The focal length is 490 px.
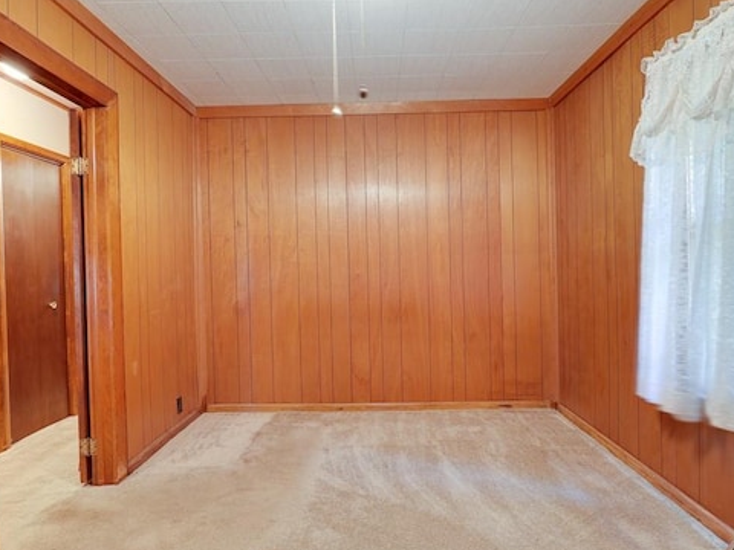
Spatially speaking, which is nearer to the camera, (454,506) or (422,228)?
(454,506)

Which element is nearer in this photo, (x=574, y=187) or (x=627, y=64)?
(x=627, y=64)

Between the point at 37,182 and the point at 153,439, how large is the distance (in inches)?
81.2

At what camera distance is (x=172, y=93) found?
3387 mm

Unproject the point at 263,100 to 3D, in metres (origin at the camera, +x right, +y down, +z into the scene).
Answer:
(-0.78, -1.33, 3.71)

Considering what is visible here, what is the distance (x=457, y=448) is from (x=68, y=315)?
3.09 meters

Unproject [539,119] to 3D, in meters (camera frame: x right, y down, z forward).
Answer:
(1.34, -1.21, 3.79)

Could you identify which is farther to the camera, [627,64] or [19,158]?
[19,158]

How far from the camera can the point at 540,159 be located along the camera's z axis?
150 inches

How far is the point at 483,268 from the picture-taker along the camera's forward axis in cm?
381

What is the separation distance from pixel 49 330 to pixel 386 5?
128 inches

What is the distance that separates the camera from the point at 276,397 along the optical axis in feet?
12.7

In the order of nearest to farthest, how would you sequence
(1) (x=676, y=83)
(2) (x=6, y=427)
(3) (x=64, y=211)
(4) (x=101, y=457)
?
1. (1) (x=676, y=83)
2. (4) (x=101, y=457)
3. (2) (x=6, y=427)
4. (3) (x=64, y=211)

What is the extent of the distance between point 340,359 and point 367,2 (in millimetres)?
2501

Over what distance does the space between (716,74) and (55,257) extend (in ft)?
13.7

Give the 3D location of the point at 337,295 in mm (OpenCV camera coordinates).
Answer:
(-234, 164, 3852)

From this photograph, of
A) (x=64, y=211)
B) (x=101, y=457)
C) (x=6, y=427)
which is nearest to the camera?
(x=101, y=457)

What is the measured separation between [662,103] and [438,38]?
124 cm

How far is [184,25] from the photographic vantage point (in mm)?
2561

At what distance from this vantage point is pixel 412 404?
382 cm

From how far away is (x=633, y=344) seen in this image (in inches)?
102

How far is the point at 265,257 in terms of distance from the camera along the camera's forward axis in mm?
3866

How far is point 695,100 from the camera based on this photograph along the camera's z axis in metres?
1.88
